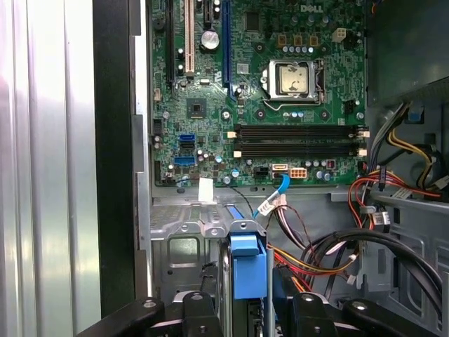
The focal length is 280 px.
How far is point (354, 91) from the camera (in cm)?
32.4
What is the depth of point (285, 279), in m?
0.13
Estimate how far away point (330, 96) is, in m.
0.32
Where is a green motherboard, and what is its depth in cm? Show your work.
Pixel: (257, 83)
Opposite edges: (153, 93), (364, 90)
Span in pixels = sqrt((364 - 153)^2 + (93 - 90)^2) = 211 px
Real span ≈ 24.4 cm
Depth = focal length * real span / span in pixels = 280 * 24.4 / 211 = 32.4 cm
